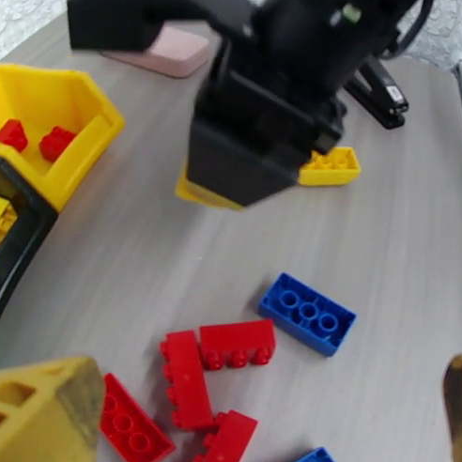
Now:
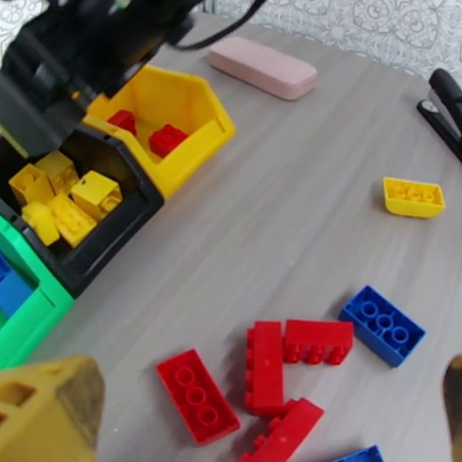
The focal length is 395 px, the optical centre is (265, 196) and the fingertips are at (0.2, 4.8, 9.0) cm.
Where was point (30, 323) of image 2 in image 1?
out of view
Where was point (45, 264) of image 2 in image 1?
out of view
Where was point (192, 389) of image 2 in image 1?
[118, 416]
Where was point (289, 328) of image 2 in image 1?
[204, 335]
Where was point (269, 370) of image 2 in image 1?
[190, 386]
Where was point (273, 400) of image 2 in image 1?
[201, 417]
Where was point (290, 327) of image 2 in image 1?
[205, 334]
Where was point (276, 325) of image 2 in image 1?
[189, 334]
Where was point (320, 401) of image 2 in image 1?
[253, 407]
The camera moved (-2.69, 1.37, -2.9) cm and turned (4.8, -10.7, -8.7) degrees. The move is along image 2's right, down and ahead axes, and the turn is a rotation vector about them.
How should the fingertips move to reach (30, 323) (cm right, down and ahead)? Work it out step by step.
In image 1: out of view, so can't triangulate
Depth ≈ 23.7 cm
Right of the camera ≈ -17.4 cm
Down from the camera ≈ 9.4 cm
Offset = (right, down, depth) − fingertips = (-17.4, 9.4, 23.7) − (0.2, 4.8, 9.0) = (-17.6, 4.6, 14.7) cm
Is that point where the fingertips would close? no
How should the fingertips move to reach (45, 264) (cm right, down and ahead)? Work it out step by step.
In image 1: out of view, so can't triangulate
Depth ≈ 25.6 cm
Right of the camera ≈ -16.5 cm
Down from the camera ≈ 5.1 cm
Offset = (right, down, depth) − fingertips = (-16.5, 5.1, 25.6) − (0.2, 4.8, 9.0) = (-16.7, 0.3, 16.6) cm
Is that point where the fingertips would close? no
